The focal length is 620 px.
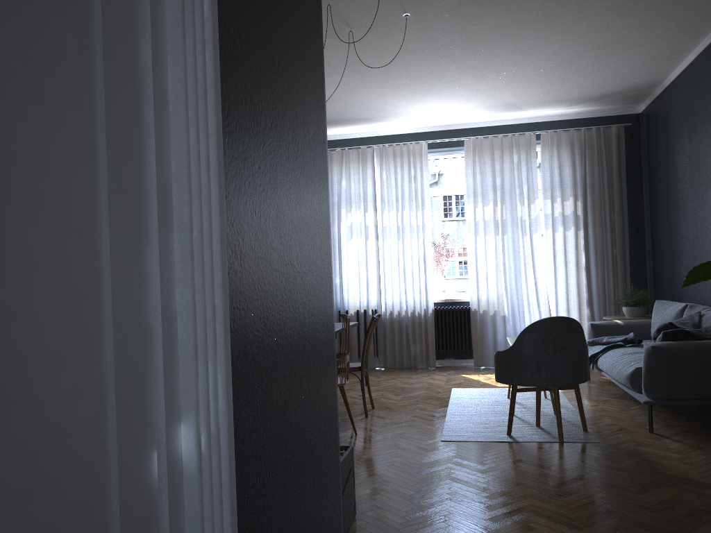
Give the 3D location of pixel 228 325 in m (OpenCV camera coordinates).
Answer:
(-0.23, 0.09, 1.12)

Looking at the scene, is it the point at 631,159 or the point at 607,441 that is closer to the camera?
the point at 607,441

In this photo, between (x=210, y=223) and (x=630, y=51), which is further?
(x=630, y=51)

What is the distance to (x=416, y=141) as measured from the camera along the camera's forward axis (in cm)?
757

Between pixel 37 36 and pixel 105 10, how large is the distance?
17cm

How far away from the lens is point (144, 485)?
981mm

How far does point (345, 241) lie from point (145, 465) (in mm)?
6840

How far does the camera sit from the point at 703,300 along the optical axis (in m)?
5.51

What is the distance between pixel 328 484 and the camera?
6.73 feet

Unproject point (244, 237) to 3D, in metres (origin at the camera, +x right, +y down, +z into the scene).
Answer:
(-0.25, -0.09, 1.40)

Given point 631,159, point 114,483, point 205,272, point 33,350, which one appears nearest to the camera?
point 33,350

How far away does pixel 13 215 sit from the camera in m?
0.74

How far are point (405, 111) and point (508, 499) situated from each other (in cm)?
497

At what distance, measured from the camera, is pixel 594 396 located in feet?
17.7

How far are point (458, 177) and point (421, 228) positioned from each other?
890 millimetres

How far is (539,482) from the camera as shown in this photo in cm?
319

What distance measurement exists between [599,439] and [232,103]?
138 inches

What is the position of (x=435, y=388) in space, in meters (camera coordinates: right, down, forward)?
(0.80, 1.11, 6.12)

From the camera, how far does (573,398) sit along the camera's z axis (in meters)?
5.33

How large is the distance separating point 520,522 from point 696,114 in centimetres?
442

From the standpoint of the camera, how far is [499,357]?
4.17 meters

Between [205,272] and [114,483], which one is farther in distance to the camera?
[205,272]

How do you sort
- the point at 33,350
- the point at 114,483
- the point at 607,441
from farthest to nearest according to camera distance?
the point at 607,441 → the point at 114,483 → the point at 33,350
